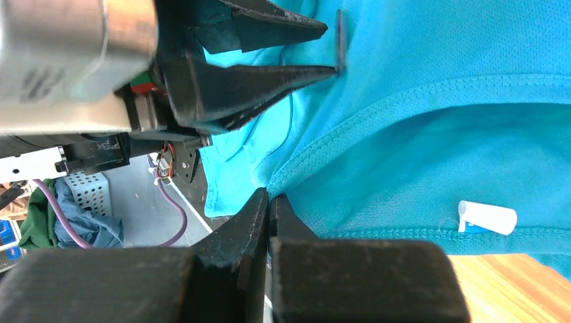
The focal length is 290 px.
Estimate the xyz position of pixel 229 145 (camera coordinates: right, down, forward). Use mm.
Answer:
(-63, -17, 347)

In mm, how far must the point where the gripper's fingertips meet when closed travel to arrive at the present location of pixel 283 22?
94

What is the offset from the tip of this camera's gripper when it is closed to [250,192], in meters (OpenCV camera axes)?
(-0.032, 0.020, 0.192)

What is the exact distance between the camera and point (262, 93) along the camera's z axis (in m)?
0.14

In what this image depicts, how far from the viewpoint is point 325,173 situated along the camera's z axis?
15.6 cm

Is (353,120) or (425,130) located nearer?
(353,120)

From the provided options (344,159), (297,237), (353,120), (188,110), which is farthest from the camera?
(344,159)

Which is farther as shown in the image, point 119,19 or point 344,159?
point 344,159

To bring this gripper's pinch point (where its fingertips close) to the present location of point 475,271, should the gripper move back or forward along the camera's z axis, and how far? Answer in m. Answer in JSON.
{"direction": "forward", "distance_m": 0.057}

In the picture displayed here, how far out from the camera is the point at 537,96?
0.13m

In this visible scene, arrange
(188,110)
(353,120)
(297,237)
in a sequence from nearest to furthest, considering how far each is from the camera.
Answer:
(297,237)
(188,110)
(353,120)

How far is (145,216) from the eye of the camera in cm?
61.8

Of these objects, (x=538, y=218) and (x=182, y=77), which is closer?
(x=182, y=77)

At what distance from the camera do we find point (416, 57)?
15.7 cm

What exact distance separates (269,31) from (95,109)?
3.85 inches

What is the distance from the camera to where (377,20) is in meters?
0.17

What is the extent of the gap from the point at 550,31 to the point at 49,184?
2.724 feet

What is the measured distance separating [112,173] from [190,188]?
372mm

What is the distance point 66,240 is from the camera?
666mm

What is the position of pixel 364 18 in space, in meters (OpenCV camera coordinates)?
(0.050, -0.086, 0.175)

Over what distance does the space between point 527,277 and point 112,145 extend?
439 mm

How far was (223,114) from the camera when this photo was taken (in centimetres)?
11.8

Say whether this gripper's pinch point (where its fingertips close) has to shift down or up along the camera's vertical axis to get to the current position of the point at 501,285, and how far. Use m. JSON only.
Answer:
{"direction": "down", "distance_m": 0.070}

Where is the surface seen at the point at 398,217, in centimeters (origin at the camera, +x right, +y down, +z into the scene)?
(5.9, 2.9, 14.6)

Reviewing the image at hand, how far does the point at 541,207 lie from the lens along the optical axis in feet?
0.48

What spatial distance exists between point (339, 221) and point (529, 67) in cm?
11.6

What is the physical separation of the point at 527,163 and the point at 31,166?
1.467ft
